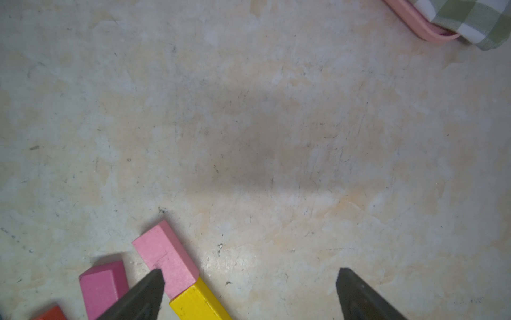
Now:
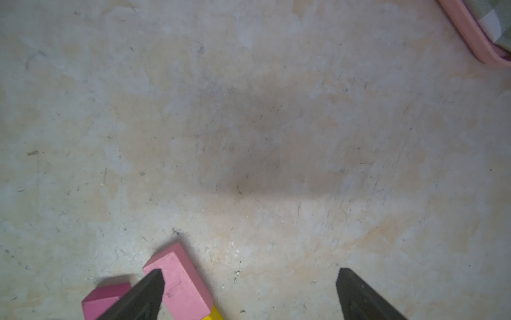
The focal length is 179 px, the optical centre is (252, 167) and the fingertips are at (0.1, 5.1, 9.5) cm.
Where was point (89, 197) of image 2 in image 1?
[83, 183]
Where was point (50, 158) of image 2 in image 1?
[49, 151]
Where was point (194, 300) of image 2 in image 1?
[180, 269]
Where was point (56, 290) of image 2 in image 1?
[57, 270]
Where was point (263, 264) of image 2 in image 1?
[244, 236]
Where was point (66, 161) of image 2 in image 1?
[63, 153]
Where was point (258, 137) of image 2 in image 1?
[229, 120]
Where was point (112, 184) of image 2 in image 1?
[103, 170]
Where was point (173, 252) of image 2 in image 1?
[159, 226]
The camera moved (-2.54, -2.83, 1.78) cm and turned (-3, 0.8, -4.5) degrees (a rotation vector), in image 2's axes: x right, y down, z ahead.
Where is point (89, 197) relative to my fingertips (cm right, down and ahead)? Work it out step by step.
In image 1: (83, 183)
Lens distortion: small
Without the rotation = (83, 183) rotated by (3, -0.8, 4.5) degrees = (78, 160)
Disparity in y = 160 - 197 = -37 px
Pixels from centre = 160 - 167 = -7 px
Depth = (focal length × move down - pixels from centre × move ahead) / disparity = (179 × (-2.83) - (-7) × 1.78) / (-37) = (-506.57 - (-12.46)) / (-37) = -494.11 / (-37) = 13.4 cm
Right of the camera ≈ -12.3 cm
Down from the camera ≈ 2.1 cm
From the fingertips = (right, down, depth) - fingertips = (-12.3, 2.1, 13.4) - (0.1, 5.1, 9.5) = (-12.4, -3.0, 3.9) cm
Between the fingers? no
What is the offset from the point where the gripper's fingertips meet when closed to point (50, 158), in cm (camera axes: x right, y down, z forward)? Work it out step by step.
In image 1: (49, 151)
Lens distortion: small
Without the rotation = (49, 151) rotated by (3, -0.8, 4.5) degrees = (44, 125)
Disparity in y = 125 - 158 = -33 px
Pixels from centre = 125 - 167 = -42 px
Depth = (focal length × move down - pixels from centre × move ahead) / disparity = (179 × (-2.83) - (-42) × 1.78) / (-33) = (-506.57 - (-74.76)) / (-33) = -431.81 / (-33) = 13.1 cm
Right of the camera = (x - centre x) × depth / focal length = (50 - 252) × 13.1 / 179 = -14.8 cm
Down from the camera = (y - centre y) × depth / focal length = (158 - 167) × 13.1 / 179 = -0.7 cm
From the fingertips = (right, down, depth) - fingertips = (-14.8, -0.7, 13.1) - (0.1, 5.1, 9.5) = (-14.9, -5.8, 3.6) cm
Between the fingers? no
